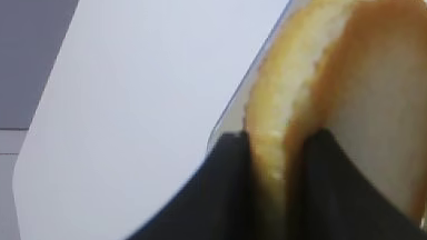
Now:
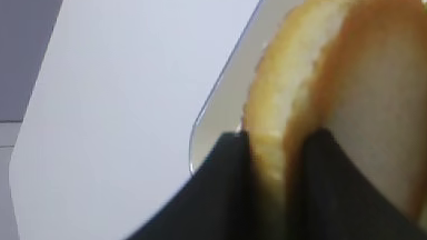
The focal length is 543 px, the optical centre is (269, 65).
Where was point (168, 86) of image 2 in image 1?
[182, 95]
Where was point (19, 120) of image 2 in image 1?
[25, 128]
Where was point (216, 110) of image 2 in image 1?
[234, 119]
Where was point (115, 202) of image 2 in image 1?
[123, 209]
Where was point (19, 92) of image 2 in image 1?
[25, 99]
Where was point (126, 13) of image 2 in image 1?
[141, 23]
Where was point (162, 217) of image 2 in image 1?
on the gripper
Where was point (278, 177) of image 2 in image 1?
moved
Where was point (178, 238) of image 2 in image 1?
on the gripper
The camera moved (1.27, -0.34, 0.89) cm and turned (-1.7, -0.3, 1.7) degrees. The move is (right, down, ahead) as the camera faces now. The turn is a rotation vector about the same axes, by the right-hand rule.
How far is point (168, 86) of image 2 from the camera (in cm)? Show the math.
In image 1: (182, 95)
Lens distortion: small
Corrected for the turn = (182, 95) rotated by (1.7, 0.3, -1.7) degrees = (186, 81)
Shift in x = 186 - 168 = 18 px
Pixels from centre = 186 - 269 = -83 px
Depth = (focal length * move right - pixels from centre * move ahead) / shift = (543 * 1.27 - (-83) * 0.89) / 18 = (689.61 - (-73.87)) / 18 = 763.48 / 18 = 42.4 cm
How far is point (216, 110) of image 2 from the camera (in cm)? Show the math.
In image 1: (234, 119)
Lens distortion: small
Corrected for the turn = (234, 119) rotated by (1.7, 0.3, -1.7) degrees = (238, 104)
Shift in x = 238 - 216 = 22 px
Pixels from centre = 238 - 269 = -31 px
Depth = (focal length * move right - pixels from centre * move ahead) / shift = (543 * 1.27 - (-31) * 0.89) / 22 = (689.61 - (-27.59)) / 22 = 717.2 / 22 = 32.6 cm
